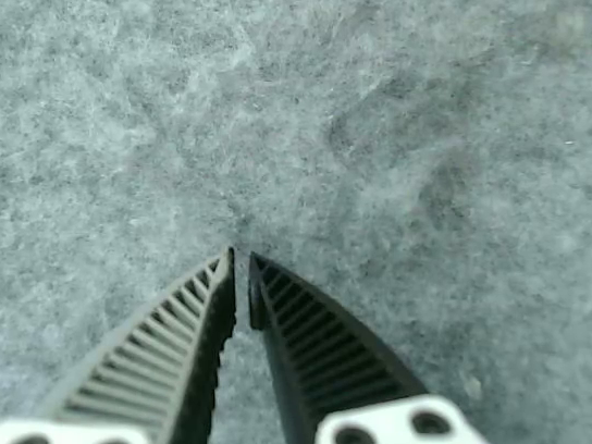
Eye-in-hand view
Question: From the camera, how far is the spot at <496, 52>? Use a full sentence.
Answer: The distance from the camera to the spot at <496, 52> comes out to 15.5 cm.

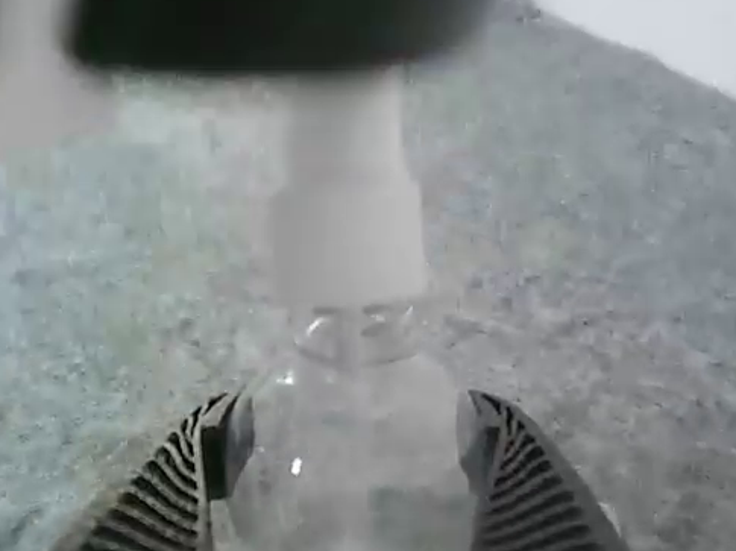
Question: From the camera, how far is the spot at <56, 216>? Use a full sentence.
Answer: The distance from the camera to the spot at <56, 216> comes out to 31.0 cm.

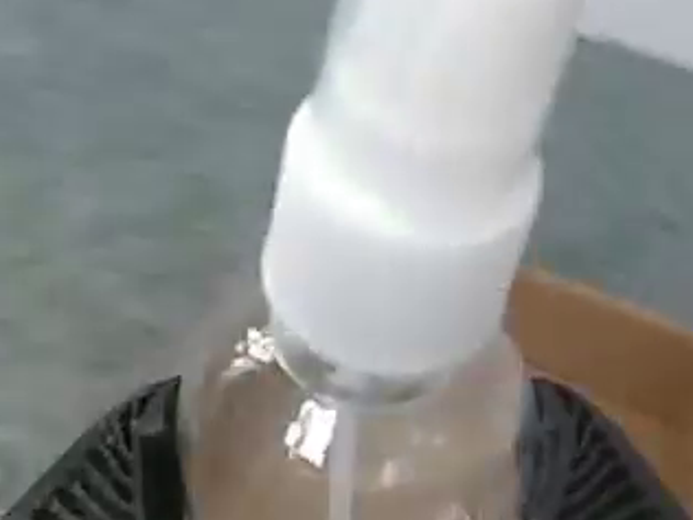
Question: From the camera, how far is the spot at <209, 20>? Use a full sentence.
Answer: The distance from the camera to the spot at <209, 20> comes out to 45.3 cm.

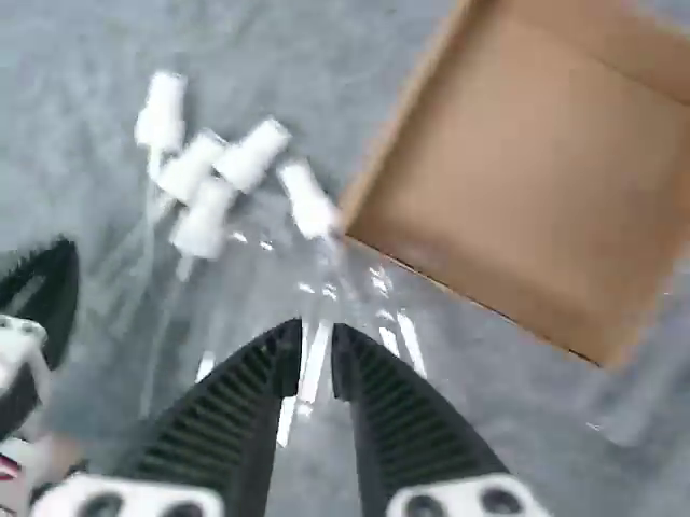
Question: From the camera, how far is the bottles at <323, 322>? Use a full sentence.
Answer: The distance from the camera to the bottles at <323, 322> comes out to 28.5 cm.

